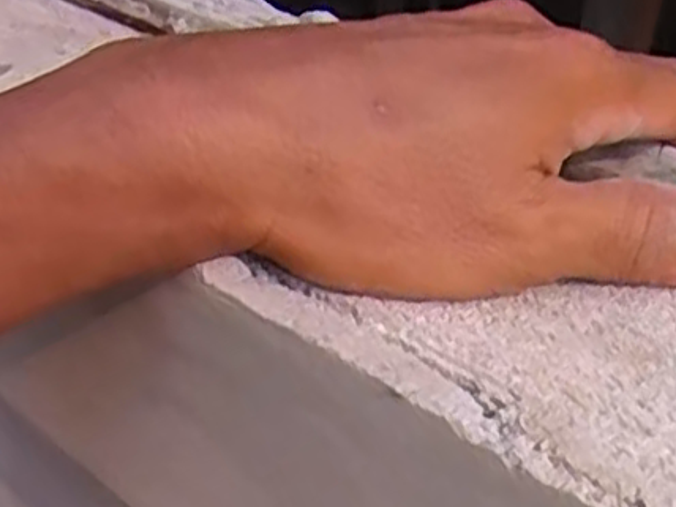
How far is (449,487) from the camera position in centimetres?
16.7

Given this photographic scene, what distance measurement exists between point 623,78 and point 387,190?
0.065m

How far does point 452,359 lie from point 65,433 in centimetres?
14.2

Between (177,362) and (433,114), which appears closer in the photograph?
(433,114)

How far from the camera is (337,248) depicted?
18.5 centimetres

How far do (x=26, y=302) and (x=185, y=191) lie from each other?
0.040 m

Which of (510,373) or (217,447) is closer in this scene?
(510,373)

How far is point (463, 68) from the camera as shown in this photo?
192mm

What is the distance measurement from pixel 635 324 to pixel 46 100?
0.131 m

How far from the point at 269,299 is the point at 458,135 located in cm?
5.1

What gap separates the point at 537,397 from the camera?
6.69 inches

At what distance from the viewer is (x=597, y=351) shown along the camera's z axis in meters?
0.185

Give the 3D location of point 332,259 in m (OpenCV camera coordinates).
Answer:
(-0.001, 0.001, 0.186)

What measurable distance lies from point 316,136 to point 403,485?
0.069 metres

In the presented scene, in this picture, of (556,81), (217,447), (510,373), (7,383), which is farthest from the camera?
(7,383)

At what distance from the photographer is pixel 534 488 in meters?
0.152

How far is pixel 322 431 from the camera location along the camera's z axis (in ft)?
0.617

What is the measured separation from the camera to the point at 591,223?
190 mm

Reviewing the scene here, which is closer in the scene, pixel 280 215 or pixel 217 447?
pixel 280 215

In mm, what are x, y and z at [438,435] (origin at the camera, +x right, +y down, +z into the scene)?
(18, 32, 164)

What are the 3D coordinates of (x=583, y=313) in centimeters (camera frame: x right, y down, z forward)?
(5.2, 1.3, 19.7)

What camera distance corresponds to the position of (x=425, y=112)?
185 millimetres

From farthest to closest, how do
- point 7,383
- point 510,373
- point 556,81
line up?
point 7,383 → point 556,81 → point 510,373
